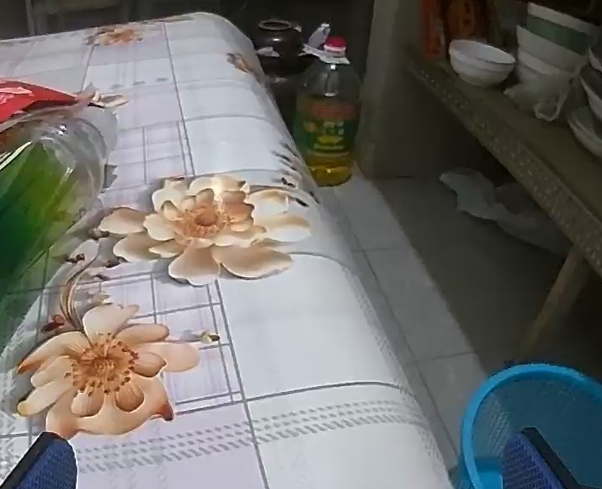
**Question:** Pick the farther one: the point at column 430, row 196 or the point at column 102, row 4. Tell me briefly.
**Answer:** the point at column 102, row 4

**Question:** Determine whether the point at column 458, row 212 is positioned farther from the camera than the point at column 496, row 41.
**Answer:** yep

**Question:** Let me check the distance from the point at column 142, row 211 to the point at column 102, row 4. Tell me briefly.
**Answer:** About 1.416 meters, straight-line.

**Question:** Tell me how far into the scene the point at column 142, row 211 sits, measured from the camera. Tell me briefly.
**Answer:** 0.331 meters.

